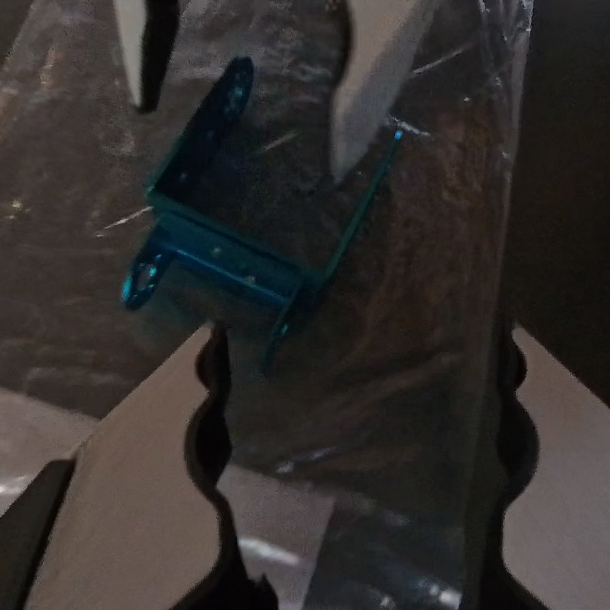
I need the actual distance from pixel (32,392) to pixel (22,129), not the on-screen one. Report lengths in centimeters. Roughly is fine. 9 cm.
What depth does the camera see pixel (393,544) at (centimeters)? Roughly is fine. 15 cm.
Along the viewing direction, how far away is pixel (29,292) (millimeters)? 172 mm.
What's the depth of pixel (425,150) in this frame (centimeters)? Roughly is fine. 21 cm.
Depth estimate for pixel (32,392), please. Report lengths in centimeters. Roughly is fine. 16 cm.
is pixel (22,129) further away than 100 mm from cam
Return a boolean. True
